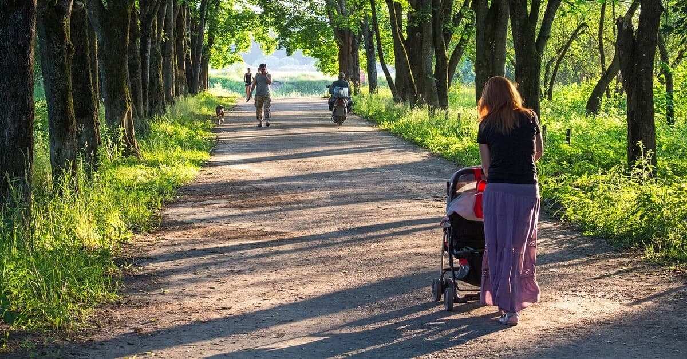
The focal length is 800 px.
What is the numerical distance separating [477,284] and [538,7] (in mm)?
10492

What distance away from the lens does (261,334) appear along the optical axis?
580 cm

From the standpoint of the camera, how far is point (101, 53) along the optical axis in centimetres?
1504

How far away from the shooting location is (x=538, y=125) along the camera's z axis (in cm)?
611

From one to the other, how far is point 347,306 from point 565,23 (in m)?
36.2

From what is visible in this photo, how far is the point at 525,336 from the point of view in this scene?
5641 mm

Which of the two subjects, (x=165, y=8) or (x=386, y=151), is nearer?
(x=386, y=151)

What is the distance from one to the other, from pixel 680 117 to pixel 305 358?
22.2 meters

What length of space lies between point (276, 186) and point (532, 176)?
7.69m

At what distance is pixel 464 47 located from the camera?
31.4 metres

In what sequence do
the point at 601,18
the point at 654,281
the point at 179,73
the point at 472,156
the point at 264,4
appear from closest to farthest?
1. the point at 654,281
2. the point at 472,156
3. the point at 601,18
4. the point at 179,73
5. the point at 264,4

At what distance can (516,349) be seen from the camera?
5.35m

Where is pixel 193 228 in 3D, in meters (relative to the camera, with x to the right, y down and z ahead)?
(-1.83, 0.60, 9.80)

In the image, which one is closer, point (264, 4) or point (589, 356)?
point (589, 356)

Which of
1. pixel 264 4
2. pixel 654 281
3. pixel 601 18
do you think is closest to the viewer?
pixel 654 281

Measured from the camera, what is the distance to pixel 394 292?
6.91 m

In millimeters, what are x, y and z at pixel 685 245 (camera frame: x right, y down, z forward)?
(3499, 674, 8227)

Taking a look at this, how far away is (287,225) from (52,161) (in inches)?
128

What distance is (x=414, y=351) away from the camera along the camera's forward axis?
5.34 m

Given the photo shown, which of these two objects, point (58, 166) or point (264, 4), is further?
point (264, 4)

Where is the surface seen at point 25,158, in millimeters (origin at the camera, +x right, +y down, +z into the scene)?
(-3281, -219, 8297)

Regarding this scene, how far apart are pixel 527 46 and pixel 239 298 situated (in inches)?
386

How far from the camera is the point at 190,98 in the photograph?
3625 centimetres
